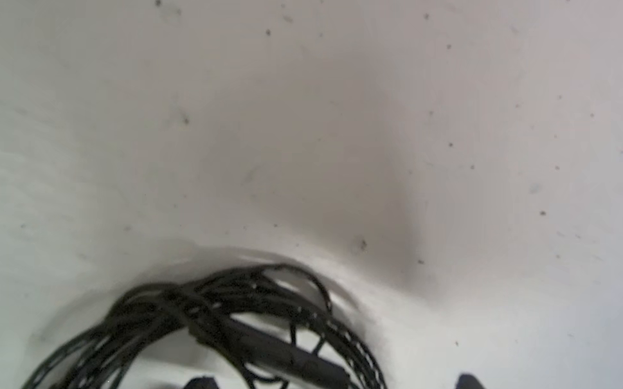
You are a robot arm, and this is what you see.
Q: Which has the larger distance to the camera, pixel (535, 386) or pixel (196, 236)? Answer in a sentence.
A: Between pixel (196, 236) and pixel (535, 386), the one that lies farther from the camera is pixel (535, 386).
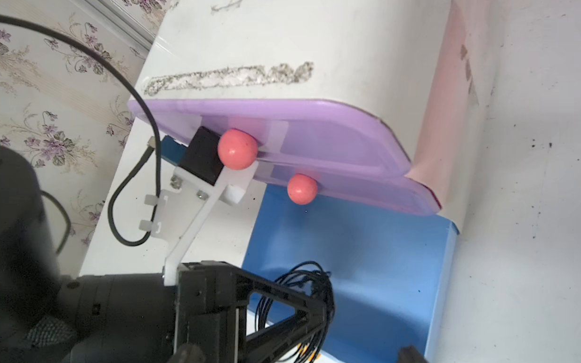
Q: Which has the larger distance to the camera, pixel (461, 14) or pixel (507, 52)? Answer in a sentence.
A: Between pixel (507, 52) and pixel (461, 14), the one that lies farther from the camera is pixel (507, 52).
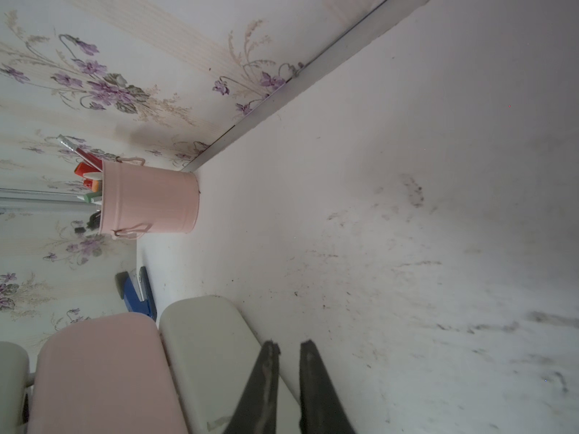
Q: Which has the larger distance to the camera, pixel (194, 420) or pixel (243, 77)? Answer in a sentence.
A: Between pixel (243, 77) and pixel (194, 420), the one that lies farther from the camera is pixel (243, 77).
